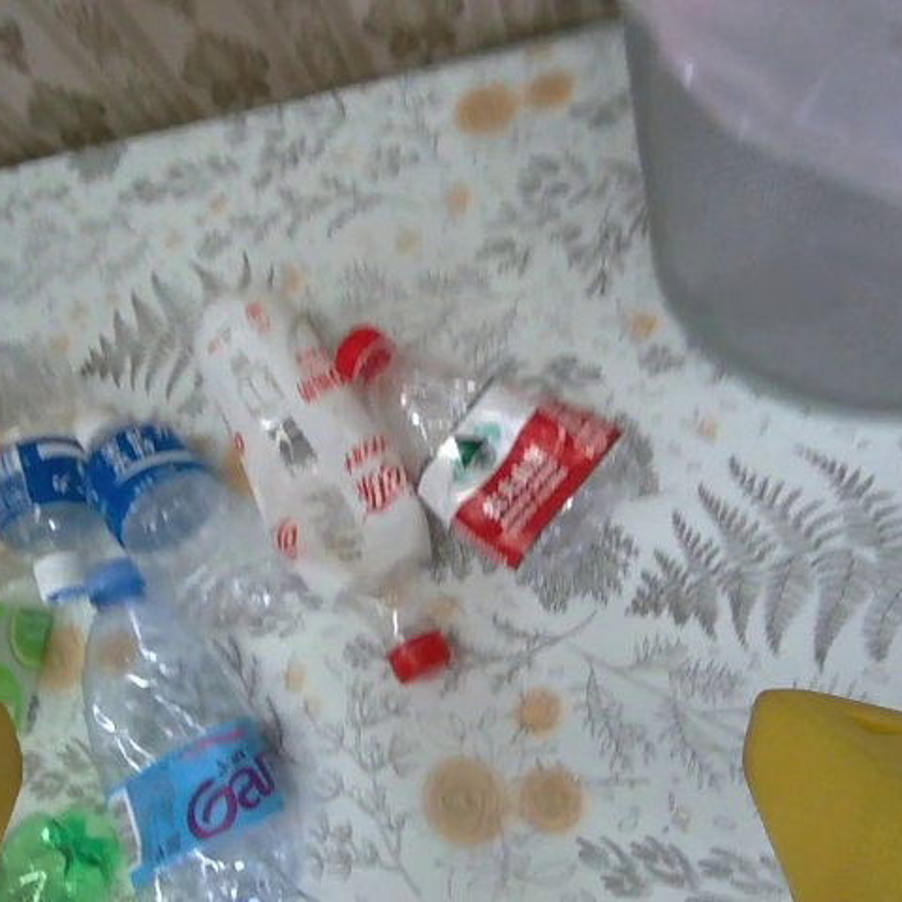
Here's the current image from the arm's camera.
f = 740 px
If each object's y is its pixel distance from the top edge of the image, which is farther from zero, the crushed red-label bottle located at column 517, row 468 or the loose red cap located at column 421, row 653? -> The loose red cap.
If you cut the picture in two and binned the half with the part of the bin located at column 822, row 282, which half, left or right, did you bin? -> Right.
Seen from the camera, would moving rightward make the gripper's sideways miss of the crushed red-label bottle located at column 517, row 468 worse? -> No.
